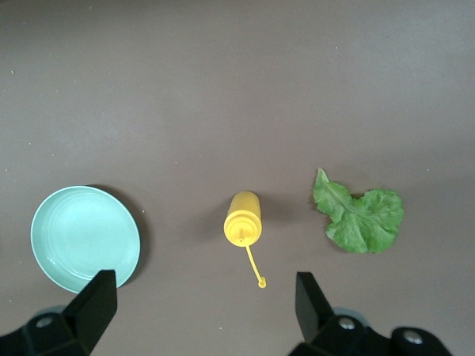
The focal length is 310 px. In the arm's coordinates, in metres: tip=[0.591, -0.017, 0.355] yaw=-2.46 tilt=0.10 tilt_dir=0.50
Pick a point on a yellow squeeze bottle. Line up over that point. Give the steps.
Yellow squeeze bottle: at (244, 225)
Where the gripper would land: (241, 181)
Error right in the image: about 0.010 m
Error up in the image: about -0.031 m
Image right, in the arm's axes = (cos(yaw), sin(yaw)) = (cos(-2.46), sin(-2.46)) = (-0.777, -0.630)
Image up, in the arm's axes = (-sin(yaw), cos(yaw)) = (0.630, -0.777)
Move = error right * image right + error up * image up = 0.010 * (-0.777, -0.630) + (-0.031) * (0.630, -0.777) = (-0.027, 0.018) m
Target = tip + move = (0.591, -0.017) + (-0.027, 0.018) = (0.564, 0.001) m
Distance to move = sqrt((-0.027)^2 + 0.018^2) = 0.032 m
Lined up before moving (within 0.02 m)? 0.032 >= 0.02, so no
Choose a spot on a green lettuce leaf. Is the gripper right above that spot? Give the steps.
Green lettuce leaf: at (365, 225)
Where the gripper would land: (241, 181)
Error right in the image: about 0.204 m
Error up in the image: about -0.073 m
Image right, in the arm's axes = (cos(yaw), sin(yaw)) = (cos(-2.46), sin(-2.46)) = (-0.777, -0.630)
Image up, in the arm's axes = (-sin(yaw), cos(yaw)) = (0.630, -0.777)
Move = error right * image right + error up * image up = 0.204 * (-0.777, -0.630) + (-0.073) * (0.630, -0.777) = (-0.204, -0.072) m
Target = tip + move = (0.591, -0.017) + (-0.204, -0.072) = (0.387, -0.089) m
Distance to move = sqrt((-0.204)^2 + (-0.072)^2) = 0.216 m
Lined up (within 0.02 m)? 0.216 >= 0.02, so no
